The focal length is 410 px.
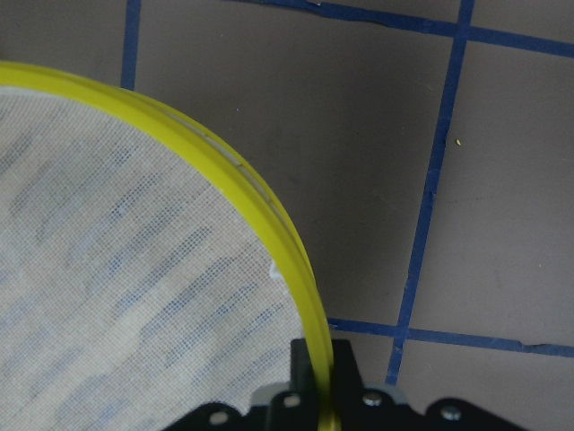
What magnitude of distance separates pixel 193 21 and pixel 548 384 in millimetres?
413

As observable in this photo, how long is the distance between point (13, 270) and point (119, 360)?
5.8 centimetres

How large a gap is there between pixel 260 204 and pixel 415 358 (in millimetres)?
279

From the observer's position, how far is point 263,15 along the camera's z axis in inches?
11.64

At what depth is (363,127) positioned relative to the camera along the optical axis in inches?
12.29

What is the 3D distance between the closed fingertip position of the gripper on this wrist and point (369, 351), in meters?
0.202

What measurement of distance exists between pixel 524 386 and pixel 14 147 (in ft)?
1.331

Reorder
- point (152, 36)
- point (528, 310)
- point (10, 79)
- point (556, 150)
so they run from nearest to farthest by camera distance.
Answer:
point (10, 79) → point (152, 36) → point (556, 150) → point (528, 310)

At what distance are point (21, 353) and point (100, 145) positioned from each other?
0.100 m

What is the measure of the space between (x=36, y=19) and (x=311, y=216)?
244 millimetres

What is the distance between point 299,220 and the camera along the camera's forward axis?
324 millimetres

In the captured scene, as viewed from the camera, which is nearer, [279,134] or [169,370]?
[169,370]

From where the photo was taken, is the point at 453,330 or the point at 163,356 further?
the point at 453,330

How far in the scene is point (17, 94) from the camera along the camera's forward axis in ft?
0.490

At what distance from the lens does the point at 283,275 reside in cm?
13.3

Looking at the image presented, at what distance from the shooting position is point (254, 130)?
1.017 feet

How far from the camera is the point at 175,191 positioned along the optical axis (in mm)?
161

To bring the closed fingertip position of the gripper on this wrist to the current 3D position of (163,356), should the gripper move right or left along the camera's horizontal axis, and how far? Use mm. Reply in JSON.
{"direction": "left", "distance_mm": 66}

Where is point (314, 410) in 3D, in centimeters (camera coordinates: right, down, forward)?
(0.6, 5.3, 11.0)

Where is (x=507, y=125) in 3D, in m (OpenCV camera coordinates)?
(0.163, -0.067, 0.315)

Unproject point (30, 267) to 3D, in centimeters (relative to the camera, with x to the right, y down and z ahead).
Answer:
(-10.9, 2.3, 17.3)

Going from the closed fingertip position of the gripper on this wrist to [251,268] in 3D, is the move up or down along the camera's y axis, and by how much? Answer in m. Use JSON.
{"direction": "up", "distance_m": 0.038}

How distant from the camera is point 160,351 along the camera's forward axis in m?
0.176

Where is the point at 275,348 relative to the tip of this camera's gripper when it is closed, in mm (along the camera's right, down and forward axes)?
(-18, -4, 12)

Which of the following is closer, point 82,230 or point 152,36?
point 82,230

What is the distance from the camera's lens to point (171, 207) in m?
0.164

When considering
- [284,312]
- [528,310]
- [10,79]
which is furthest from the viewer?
[528,310]
